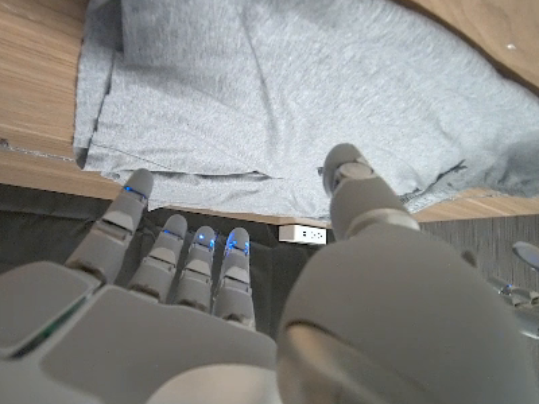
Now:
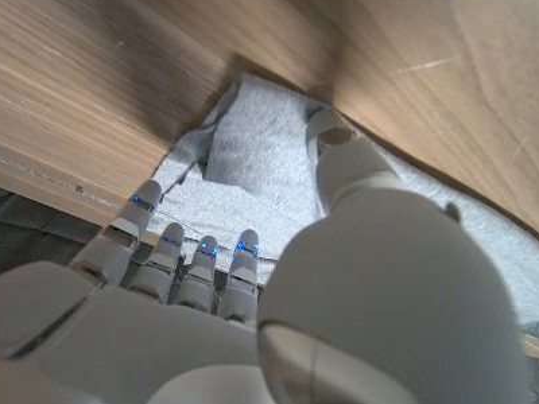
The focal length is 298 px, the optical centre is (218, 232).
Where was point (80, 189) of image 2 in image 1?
[4, 142]
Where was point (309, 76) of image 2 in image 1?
out of view
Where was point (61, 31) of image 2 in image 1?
out of view
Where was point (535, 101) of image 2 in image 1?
out of view
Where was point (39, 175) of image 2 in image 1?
out of view
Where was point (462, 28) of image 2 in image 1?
out of view
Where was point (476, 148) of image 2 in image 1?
out of view
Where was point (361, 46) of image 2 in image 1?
out of view
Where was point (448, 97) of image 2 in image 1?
out of view
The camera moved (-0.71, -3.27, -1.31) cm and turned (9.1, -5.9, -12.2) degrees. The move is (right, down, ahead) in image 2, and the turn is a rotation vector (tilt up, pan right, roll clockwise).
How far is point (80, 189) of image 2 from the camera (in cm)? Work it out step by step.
Match in image 1: (4, 142)
Lens distortion: small, but non-square pixels can throw off triangulation
Depth by eye ≈ 40.4 cm
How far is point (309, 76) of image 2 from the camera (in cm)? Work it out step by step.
Match in image 1: out of view, so can't triangulate
Depth by eye ≈ 11.8 cm
